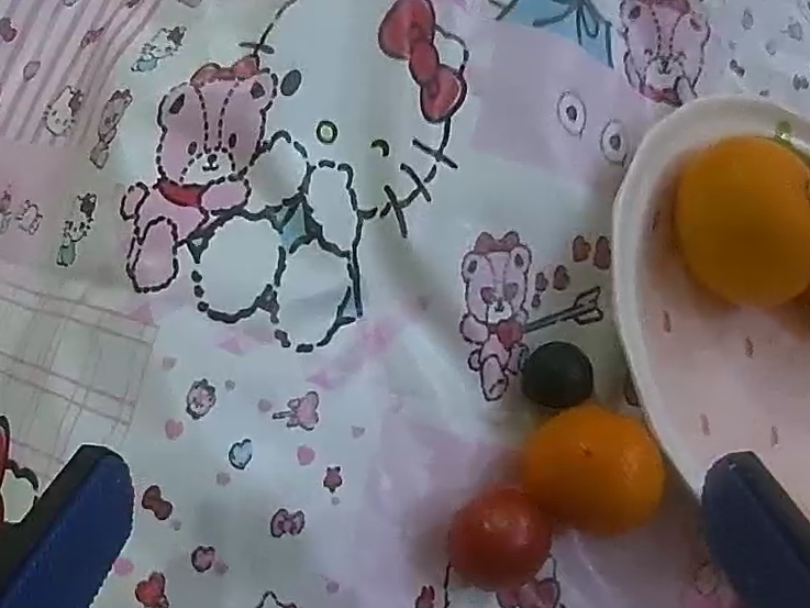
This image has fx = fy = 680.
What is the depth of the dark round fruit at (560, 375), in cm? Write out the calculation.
Physical span ≈ 2.2 cm
Edges: (521, 375), (592, 375)
Apparent span = 592 - 521 = 71 px
Distance = focal length * physical span / apparent span = 680 * 2.2 / 71 = 21.1 cm
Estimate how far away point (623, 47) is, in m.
0.267
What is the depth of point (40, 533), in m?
0.075
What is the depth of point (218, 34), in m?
0.219
